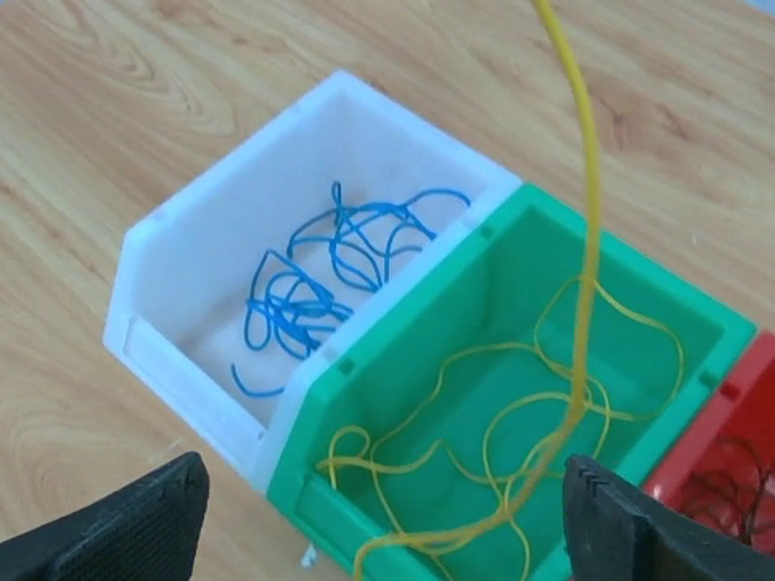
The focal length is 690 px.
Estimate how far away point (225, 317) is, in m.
0.38
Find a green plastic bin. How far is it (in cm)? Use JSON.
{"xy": [473, 304], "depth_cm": 33.1}
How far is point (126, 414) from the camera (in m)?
0.36
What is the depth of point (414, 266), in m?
0.30
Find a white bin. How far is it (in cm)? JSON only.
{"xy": [346, 137], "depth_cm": 37.2}
